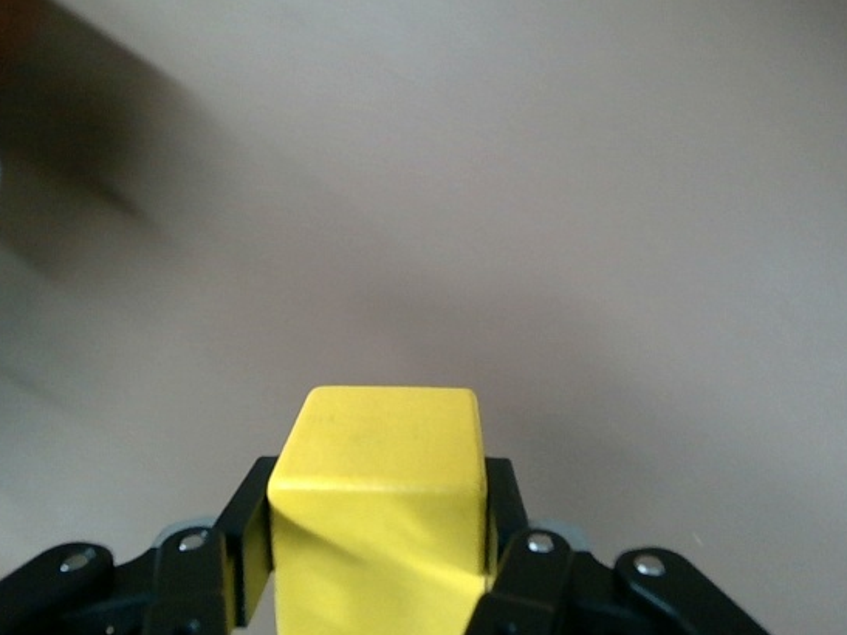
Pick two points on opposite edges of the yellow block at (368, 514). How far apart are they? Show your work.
Physical size ~ 4.7 cm
Endpoints: (271, 514), (485, 514)
Apparent size = 485 - 271 = 214 px
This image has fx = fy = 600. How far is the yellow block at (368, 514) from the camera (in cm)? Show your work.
Distance = focal length * physical size / apparent size = 600 * 4.7 / 214 = 13.2 cm
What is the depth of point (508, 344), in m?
0.42
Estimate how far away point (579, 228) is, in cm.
40.3
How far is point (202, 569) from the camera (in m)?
0.11
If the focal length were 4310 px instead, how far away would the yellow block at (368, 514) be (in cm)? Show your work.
Distance = focal length * physical size / apparent size = 4310 * 4.7 / 214 = 94.7 cm
